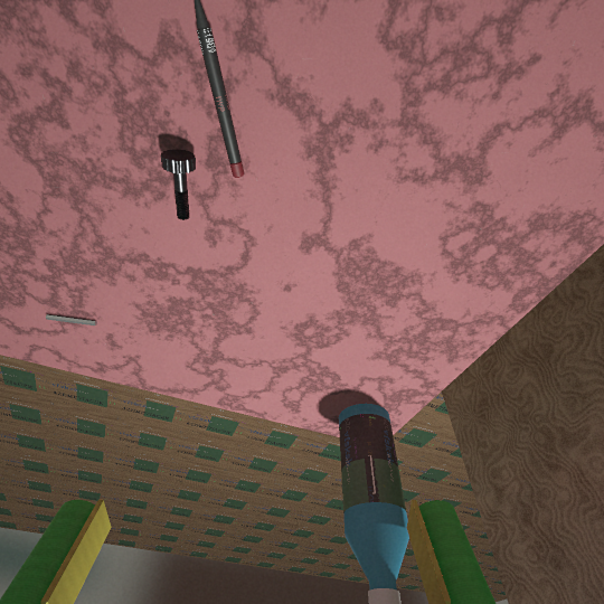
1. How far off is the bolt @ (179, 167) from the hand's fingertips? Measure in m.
Around 0.231 m to the bolt @ (179, 167).
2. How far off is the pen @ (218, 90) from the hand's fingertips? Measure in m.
Around 0.243 m to the pen @ (218, 90).
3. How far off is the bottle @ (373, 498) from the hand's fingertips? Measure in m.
Around 0.333 m to the bottle @ (373, 498).
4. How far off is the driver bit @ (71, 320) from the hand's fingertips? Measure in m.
Around 0.370 m to the driver bit @ (71, 320).
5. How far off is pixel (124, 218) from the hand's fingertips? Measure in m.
Around 0.283 m to pixel (124, 218).
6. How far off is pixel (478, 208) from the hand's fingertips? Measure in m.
Around 0.281 m to pixel (478, 208).
